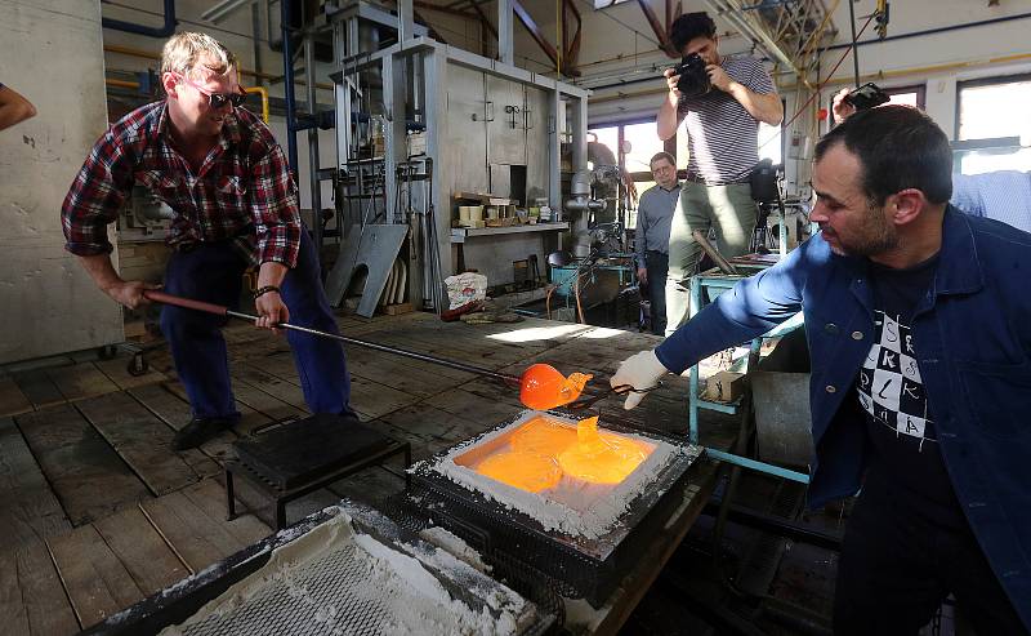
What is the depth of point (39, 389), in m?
3.293
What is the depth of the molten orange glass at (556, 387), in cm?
167.6
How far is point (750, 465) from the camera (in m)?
2.168
